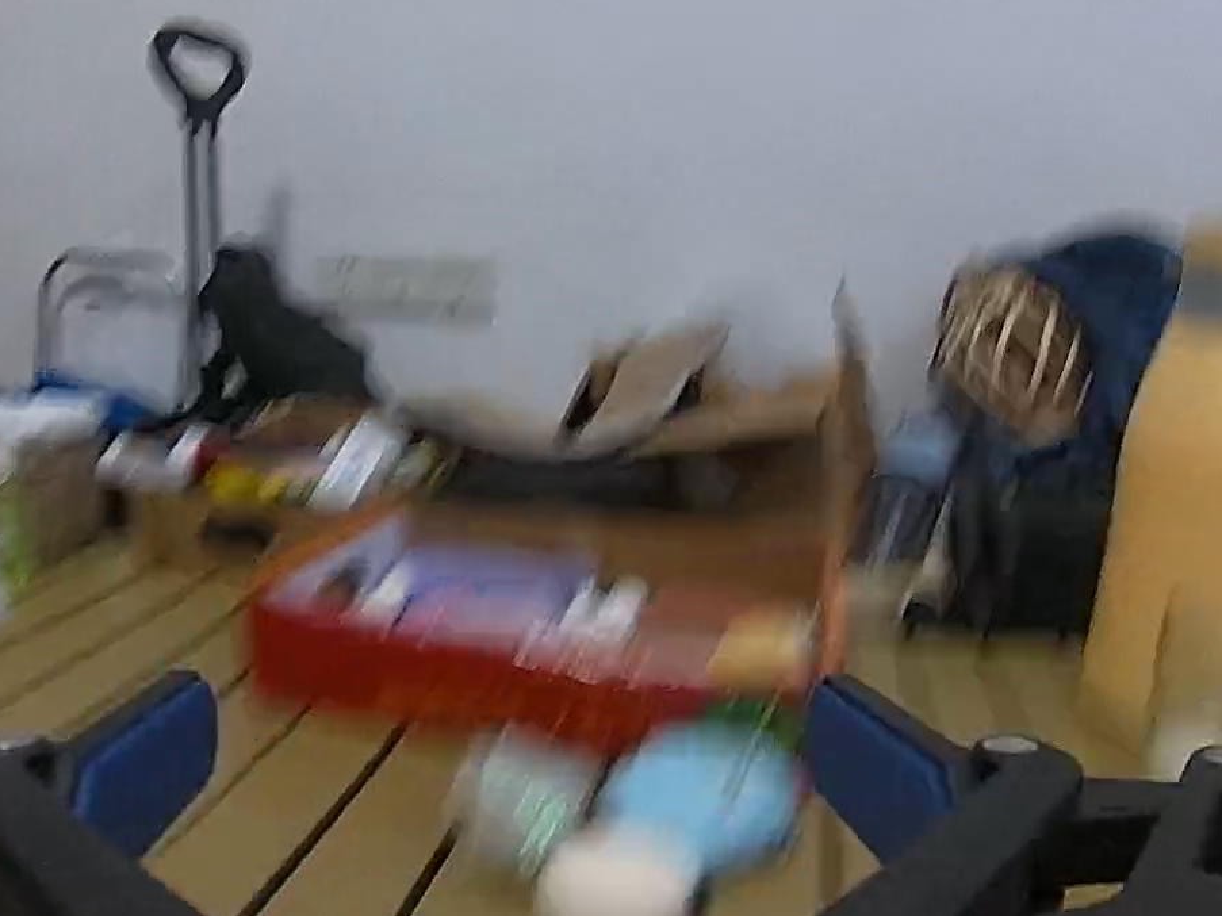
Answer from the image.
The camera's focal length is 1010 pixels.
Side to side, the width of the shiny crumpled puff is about 6 cm.
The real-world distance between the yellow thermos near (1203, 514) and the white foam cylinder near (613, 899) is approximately 40 cm.
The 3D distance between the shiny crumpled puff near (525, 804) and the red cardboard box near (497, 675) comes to 11 cm.
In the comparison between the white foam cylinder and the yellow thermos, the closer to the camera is the white foam cylinder.
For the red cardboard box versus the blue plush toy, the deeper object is the red cardboard box.
